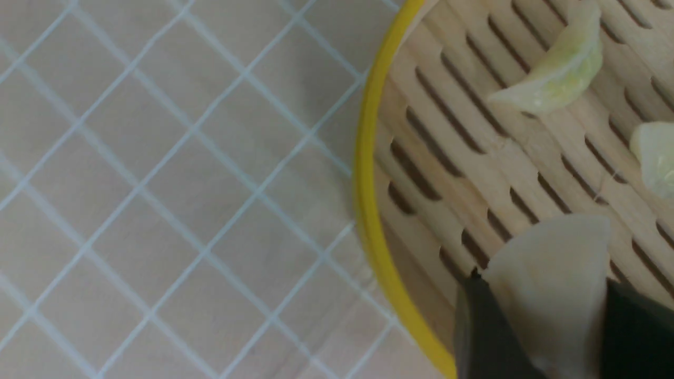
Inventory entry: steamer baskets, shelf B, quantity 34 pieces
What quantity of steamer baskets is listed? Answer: The listed quantity is 34 pieces.
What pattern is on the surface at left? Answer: It has a grid of pale crossing lines, like tiles.
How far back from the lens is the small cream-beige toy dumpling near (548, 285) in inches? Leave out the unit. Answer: 4.4
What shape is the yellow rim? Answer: Curved, like part of a circle
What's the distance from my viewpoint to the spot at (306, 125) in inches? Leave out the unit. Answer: 10.4
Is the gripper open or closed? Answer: Closed around a pale object
